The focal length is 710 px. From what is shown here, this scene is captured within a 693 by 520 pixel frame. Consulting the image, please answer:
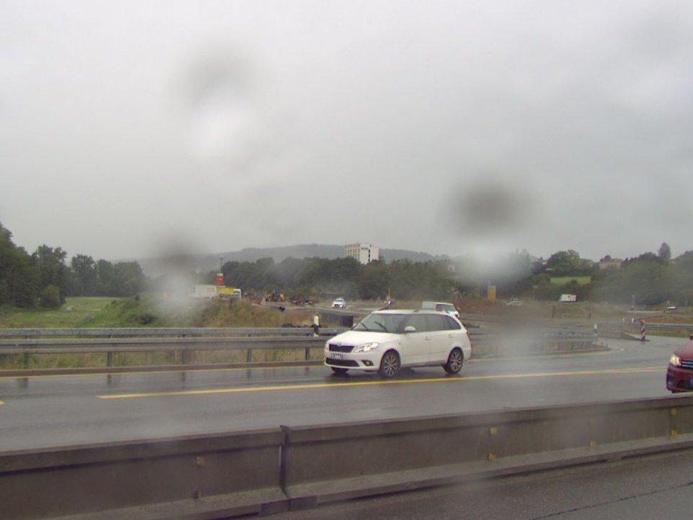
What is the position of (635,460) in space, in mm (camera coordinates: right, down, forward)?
(2742, 1874, 7301)

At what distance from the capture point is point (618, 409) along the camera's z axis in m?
8.01

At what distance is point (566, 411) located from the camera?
7334 millimetres

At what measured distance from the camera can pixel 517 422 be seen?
22.2 ft

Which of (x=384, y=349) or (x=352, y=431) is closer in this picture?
(x=352, y=431)

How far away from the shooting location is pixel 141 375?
1643 cm

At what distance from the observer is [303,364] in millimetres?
19845

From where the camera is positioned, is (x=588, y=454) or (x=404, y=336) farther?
(x=404, y=336)

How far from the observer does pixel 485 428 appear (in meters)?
6.50

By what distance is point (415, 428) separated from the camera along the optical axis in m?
6.02

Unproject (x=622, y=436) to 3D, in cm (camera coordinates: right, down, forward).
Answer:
(280, 176, 778)

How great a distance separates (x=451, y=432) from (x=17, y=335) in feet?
37.4

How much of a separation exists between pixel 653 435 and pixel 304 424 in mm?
4751

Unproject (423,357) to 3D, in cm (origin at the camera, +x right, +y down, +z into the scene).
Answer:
(174, 221, 1705)

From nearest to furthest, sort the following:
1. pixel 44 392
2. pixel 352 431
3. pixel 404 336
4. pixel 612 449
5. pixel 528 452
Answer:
pixel 352 431 → pixel 528 452 → pixel 612 449 → pixel 44 392 → pixel 404 336

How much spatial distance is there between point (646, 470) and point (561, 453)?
1.80 m

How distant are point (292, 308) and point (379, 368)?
169ft

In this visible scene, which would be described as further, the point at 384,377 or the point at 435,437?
the point at 384,377

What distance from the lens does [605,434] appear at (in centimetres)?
760

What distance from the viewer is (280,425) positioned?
5149 millimetres

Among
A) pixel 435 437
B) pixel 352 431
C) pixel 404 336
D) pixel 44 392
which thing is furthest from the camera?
pixel 404 336

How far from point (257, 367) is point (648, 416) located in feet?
38.7

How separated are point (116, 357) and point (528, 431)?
12.6 metres
